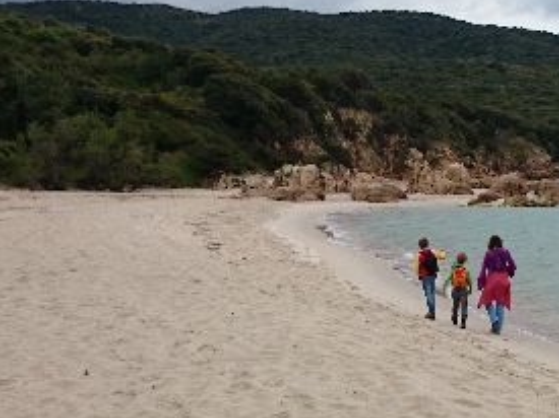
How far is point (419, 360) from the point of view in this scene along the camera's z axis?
1207 cm

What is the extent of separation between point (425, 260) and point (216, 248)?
10894mm

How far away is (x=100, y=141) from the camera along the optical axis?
217 feet

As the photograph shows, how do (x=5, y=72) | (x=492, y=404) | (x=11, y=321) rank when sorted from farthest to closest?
(x=5, y=72)
(x=11, y=321)
(x=492, y=404)

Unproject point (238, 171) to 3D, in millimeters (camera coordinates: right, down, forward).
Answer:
(-3202, -3285, 74713)

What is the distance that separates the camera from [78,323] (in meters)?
14.5

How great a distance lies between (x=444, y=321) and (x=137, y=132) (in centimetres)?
5806

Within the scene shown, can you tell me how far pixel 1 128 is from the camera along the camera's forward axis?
71259mm

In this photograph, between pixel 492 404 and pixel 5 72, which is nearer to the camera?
pixel 492 404

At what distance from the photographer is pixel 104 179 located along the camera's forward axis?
64.7m

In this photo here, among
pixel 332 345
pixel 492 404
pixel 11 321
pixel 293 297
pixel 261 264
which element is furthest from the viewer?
pixel 261 264

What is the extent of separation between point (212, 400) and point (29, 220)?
27.5 metres

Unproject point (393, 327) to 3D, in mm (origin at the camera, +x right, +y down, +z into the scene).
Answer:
(2098, 2179, 14951)

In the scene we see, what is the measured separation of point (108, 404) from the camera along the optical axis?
32.1ft

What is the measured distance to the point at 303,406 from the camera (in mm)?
9405

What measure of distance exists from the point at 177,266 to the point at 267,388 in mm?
11866

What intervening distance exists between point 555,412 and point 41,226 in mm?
26077

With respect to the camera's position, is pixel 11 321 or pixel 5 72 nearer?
pixel 11 321

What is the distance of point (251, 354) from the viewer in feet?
39.4

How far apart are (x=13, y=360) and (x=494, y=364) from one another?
22.3 ft

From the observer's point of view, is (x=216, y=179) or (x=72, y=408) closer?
(x=72, y=408)

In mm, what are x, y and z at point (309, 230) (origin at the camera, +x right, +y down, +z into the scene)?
(1599, 1042, 40152)

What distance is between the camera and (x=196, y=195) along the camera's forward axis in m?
61.6
